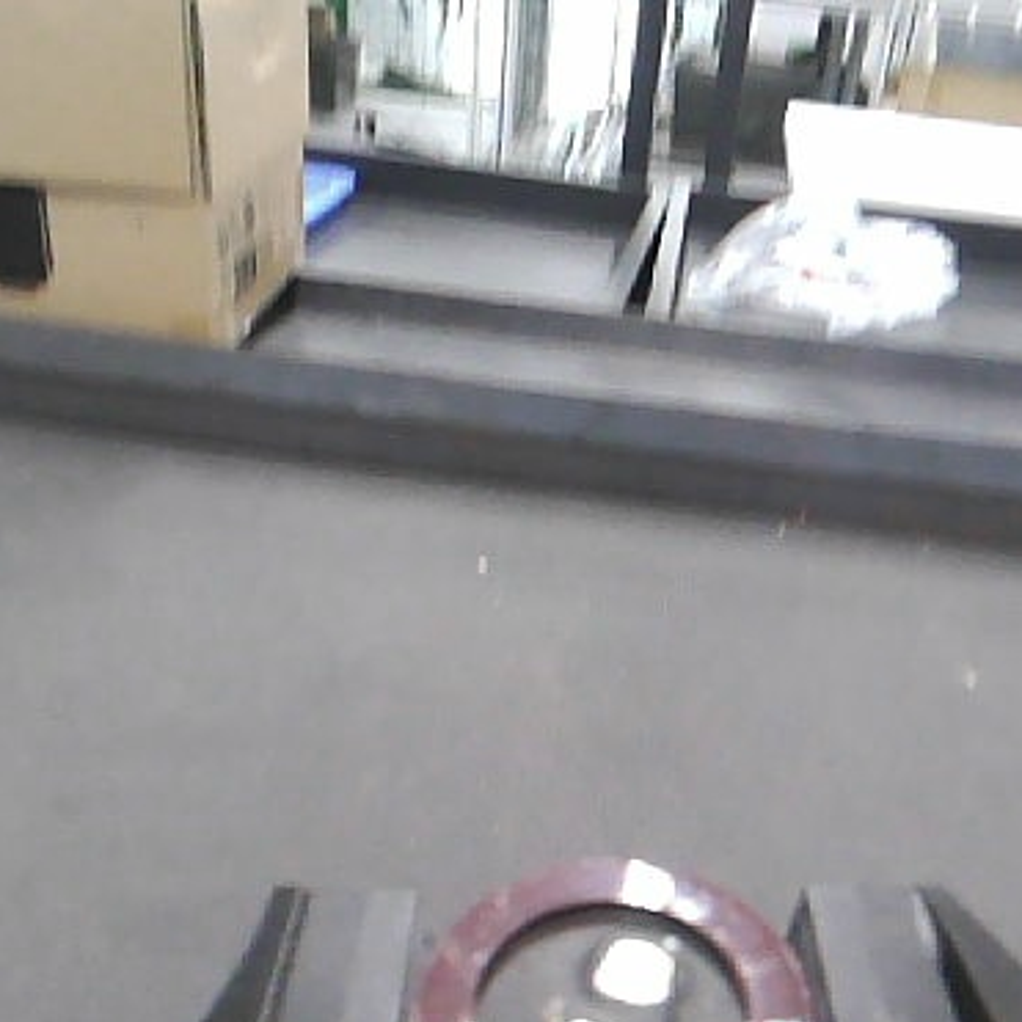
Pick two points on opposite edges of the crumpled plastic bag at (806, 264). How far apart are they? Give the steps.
Physical size ≈ 29.0 cm
Edges: (712, 250), (957, 287)
Size in pixels = √((957 - 712)² + (287 - 250)²) = 248 px
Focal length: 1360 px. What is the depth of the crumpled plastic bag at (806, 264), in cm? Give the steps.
Depth = focal length · physical size / size in pixels = 1360 · 29.0 / 248 = 159.0 cm
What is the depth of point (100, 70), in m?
0.857
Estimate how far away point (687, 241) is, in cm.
170.7
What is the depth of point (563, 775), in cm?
68.8
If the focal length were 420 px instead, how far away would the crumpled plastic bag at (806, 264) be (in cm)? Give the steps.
Depth = focal length · physical size / size in pixels = 420 · 29.0 / 248 = 49.1 cm
